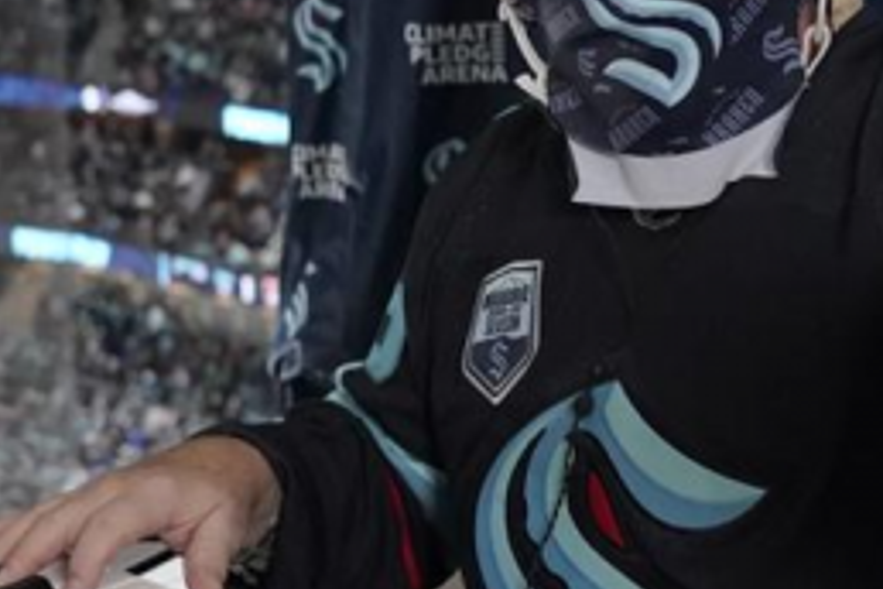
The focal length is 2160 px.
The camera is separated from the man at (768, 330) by 143 cm.
